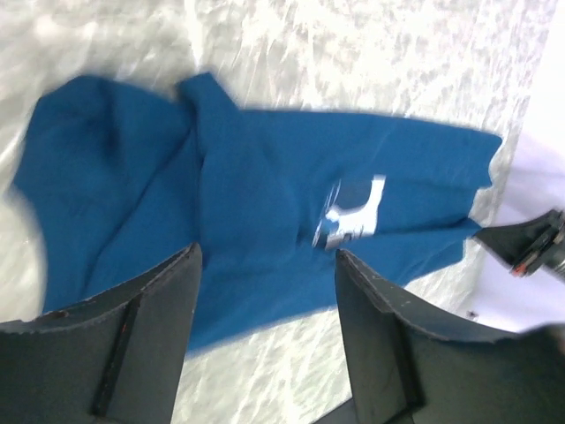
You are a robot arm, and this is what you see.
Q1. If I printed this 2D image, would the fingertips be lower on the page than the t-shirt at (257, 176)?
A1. Yes

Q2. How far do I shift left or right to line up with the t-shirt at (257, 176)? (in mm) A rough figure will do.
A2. Left by 16 millimeters

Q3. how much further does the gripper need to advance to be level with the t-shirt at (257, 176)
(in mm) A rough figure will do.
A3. Around 127 millimeters

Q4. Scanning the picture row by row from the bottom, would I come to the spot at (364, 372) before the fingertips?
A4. Yes

